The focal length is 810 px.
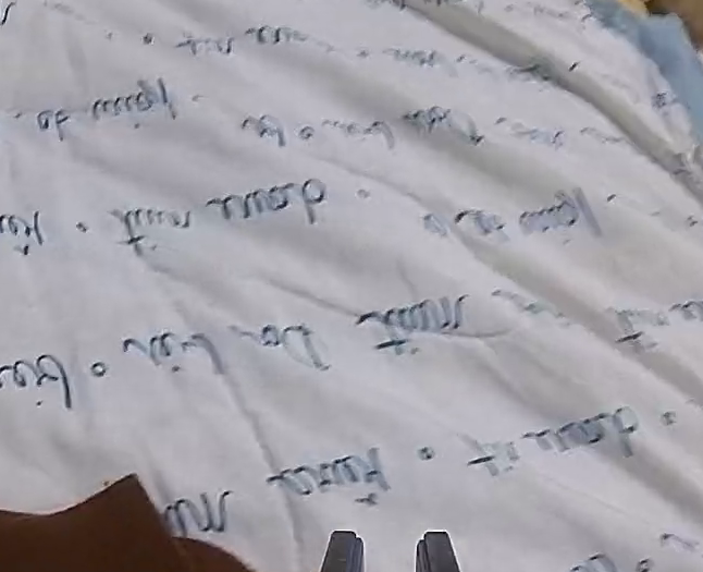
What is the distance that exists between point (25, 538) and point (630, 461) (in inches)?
8.69

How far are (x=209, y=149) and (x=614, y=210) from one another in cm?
19.5

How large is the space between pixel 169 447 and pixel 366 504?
68mm

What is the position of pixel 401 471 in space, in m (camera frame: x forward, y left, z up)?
(0.278, -0.017, -0.063)

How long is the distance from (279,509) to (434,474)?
0.189 ft

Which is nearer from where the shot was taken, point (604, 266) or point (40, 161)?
point (40, 161)

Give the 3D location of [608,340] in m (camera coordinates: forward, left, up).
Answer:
(0.347, -0.112, -0.023)

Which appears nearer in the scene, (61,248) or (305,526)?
(305,526)

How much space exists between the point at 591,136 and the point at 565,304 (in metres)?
0.125

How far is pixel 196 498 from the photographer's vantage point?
25.2cm

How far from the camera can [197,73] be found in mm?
374

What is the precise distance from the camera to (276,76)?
38.9 centimetres

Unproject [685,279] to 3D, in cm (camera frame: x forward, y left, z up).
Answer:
(37.7, -16.1, 0.5)

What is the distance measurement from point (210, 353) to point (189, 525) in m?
0.066

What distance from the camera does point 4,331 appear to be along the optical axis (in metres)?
0.267

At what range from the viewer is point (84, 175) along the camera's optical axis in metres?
0.320

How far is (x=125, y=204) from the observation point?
31.7 cm

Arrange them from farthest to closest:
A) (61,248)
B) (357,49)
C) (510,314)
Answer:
(357,49)
(510,314)
(61,248)

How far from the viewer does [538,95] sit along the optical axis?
0.453 meters

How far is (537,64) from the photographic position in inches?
18.26

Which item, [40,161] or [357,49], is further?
[357,49]

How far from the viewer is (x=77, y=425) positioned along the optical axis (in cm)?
25.5

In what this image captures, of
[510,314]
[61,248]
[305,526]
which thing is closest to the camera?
[305,526]
